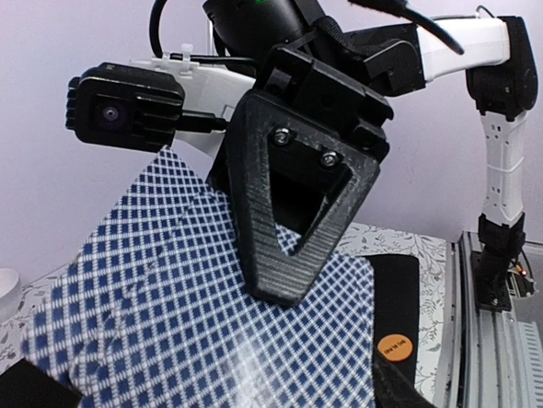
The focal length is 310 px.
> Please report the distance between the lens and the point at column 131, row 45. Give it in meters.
Roughly 0.621 m.
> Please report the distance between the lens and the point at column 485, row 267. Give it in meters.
Roughly 0.478 m.
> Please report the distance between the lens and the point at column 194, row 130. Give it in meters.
Roughly 0.148 m.
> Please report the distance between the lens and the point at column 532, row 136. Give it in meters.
Roughly 0.533 m.
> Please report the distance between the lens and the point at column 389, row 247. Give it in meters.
Roughly 0.649 m.
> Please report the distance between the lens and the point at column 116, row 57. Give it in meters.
Roughly 0.597 m.
